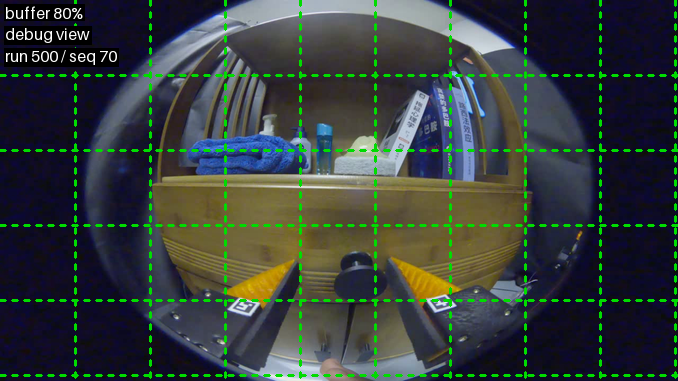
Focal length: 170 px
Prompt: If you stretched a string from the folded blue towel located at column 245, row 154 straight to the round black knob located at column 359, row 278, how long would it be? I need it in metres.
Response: 0.209 metres

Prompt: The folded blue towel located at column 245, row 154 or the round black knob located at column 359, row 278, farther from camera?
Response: The folded blue towel

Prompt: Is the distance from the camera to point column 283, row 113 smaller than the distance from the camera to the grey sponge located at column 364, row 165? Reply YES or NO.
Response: NO

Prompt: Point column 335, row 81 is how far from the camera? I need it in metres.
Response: 0.454 metres

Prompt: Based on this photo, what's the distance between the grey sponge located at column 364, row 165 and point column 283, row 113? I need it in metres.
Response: 0.445 metres

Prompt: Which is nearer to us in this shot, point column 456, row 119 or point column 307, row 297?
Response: Point column 307, row 297

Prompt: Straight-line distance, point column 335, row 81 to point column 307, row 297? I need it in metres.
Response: 0.641 metres

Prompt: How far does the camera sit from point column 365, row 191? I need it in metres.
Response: 0.140 metres

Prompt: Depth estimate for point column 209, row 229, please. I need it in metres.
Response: 0.141 metres

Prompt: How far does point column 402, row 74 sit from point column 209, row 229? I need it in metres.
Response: 0.622 metres

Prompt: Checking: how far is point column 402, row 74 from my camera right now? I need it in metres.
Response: 0.377 metres

